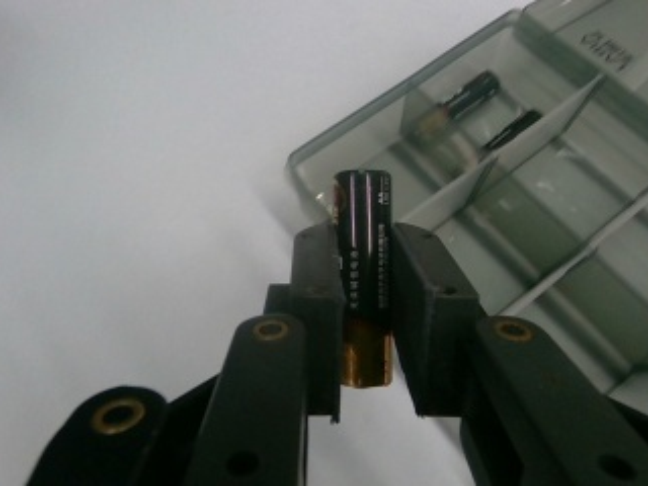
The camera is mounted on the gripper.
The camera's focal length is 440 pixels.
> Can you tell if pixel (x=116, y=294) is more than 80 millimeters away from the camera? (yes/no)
yes
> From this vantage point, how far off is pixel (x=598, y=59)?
The depth of pixel (x=598, y=59) is 211 millimeters.
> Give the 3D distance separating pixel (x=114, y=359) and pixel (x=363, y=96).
The direct distance between pixel (x=114, y=359) and pixel (x=363, y=96) works out to 176 millimeters.
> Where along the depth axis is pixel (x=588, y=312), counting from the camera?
Looking through the camera, pixel (x=588, y=312) is about 179 millimeters away.
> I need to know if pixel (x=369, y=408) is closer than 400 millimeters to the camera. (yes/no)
yes
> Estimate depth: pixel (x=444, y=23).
As far as I can tell, pixel (x=444, y=23) is 250 millimeters from the camera.
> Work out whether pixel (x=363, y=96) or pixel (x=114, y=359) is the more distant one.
Looking at pixel (x=363, y=96) and pixel (x=114, y=359), the one further back is pixel (x=363, y=96).
